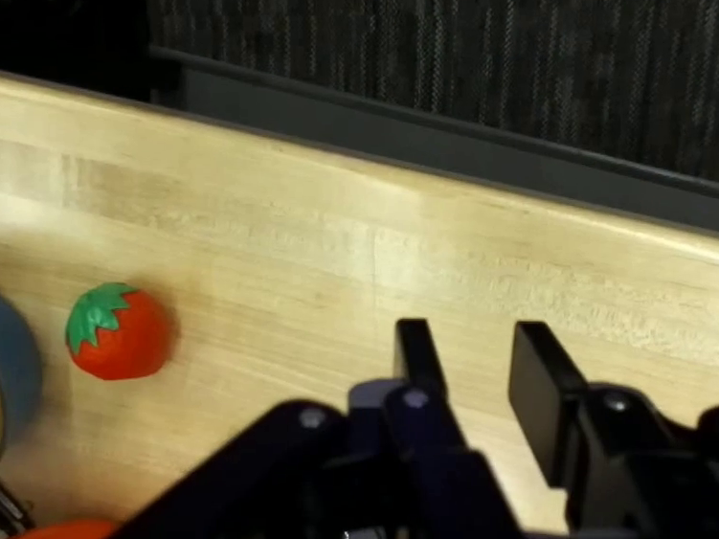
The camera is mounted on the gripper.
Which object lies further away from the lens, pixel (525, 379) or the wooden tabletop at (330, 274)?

the wooden tabletop at (330, 274)

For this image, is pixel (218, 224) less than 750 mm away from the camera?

yes

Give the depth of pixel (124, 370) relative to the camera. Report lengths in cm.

32 cm

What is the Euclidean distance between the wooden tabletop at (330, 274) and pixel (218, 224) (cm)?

6 cm

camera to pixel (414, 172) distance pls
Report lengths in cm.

32 cm

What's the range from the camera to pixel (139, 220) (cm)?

34 cm

